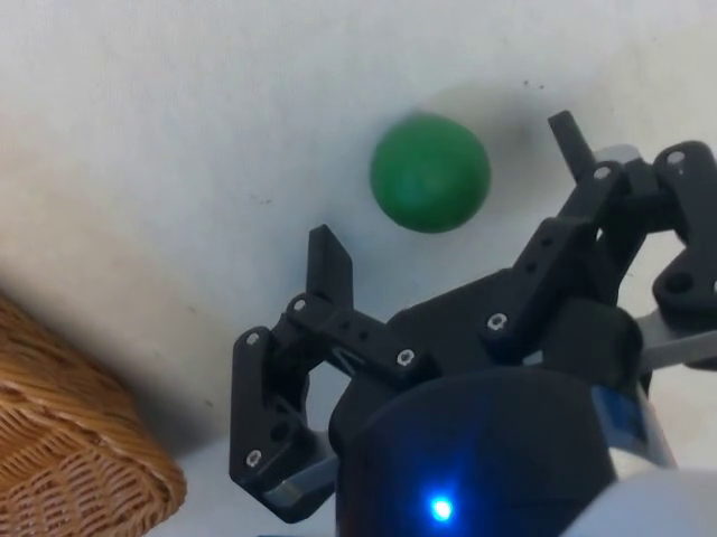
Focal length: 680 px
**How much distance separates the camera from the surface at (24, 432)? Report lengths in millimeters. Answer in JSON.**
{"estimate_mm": 349}

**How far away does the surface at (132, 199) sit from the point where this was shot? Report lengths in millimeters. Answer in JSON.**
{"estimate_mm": 281}

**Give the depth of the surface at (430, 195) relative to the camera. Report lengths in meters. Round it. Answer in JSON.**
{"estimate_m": 0.24}

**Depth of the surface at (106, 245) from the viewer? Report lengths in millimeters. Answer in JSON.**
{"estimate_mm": 296}

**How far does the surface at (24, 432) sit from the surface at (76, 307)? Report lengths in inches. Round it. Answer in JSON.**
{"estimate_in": 3}

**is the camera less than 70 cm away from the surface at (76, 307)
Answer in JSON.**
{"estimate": true}

